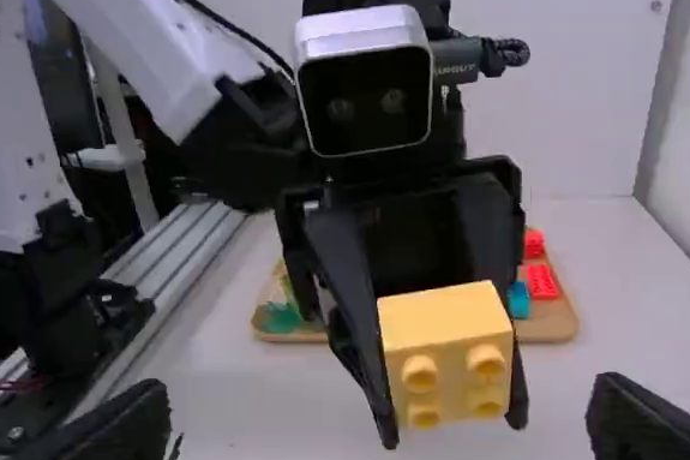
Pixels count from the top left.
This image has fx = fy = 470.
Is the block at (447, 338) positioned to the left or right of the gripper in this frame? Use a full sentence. To line up with the block at (447, 338), the gripper must shift right.
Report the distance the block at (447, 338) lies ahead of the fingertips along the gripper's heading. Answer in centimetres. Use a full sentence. The gripper's remaining advance to be level with the block at (447, 338) is 2.2 cm.
